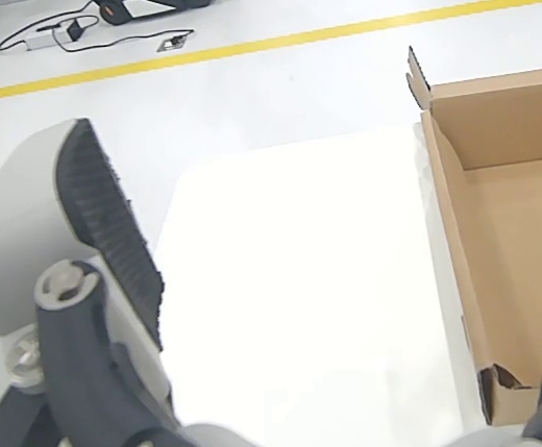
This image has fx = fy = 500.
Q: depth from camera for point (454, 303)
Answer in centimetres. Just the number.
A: 33.7
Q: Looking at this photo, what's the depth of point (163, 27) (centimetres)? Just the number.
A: 246.1
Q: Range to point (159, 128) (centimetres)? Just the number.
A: 190.2
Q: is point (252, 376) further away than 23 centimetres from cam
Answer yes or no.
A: yes
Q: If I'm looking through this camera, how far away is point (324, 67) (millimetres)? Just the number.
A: 1880
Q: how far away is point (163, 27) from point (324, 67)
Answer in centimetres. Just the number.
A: 101.4
